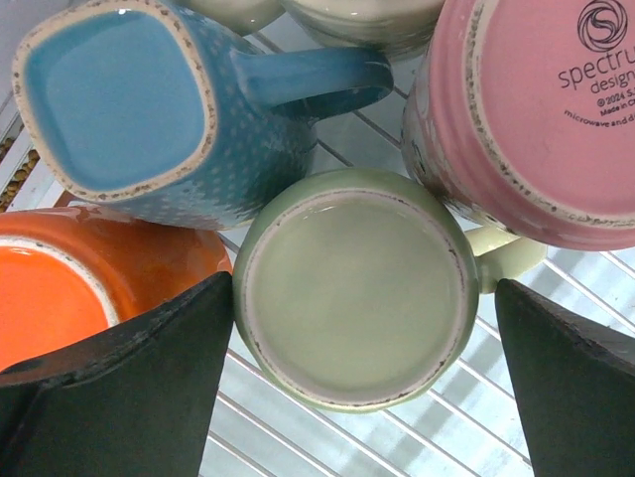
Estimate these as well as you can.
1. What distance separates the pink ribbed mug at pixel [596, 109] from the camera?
~0.102 m.
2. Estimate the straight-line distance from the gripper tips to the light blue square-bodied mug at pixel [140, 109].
~0.088 m.
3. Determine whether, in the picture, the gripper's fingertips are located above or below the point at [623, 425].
Above.
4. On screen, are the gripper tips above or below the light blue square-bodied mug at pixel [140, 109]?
Below.
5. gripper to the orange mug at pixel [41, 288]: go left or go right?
Left.
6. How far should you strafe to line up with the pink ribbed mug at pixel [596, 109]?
Right 0.055 m.
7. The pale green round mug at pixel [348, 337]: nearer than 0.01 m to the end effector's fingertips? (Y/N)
N.
